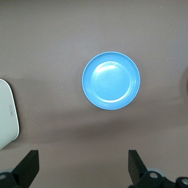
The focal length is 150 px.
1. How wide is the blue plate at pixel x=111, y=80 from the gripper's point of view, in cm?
20.0 cm
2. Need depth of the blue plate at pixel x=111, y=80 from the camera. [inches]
21.1 in
